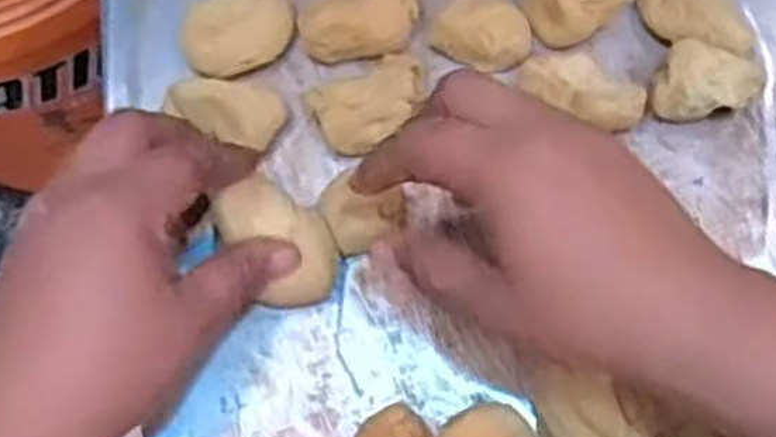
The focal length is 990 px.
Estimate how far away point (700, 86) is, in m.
0.421
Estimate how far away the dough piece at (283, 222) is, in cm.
39.2
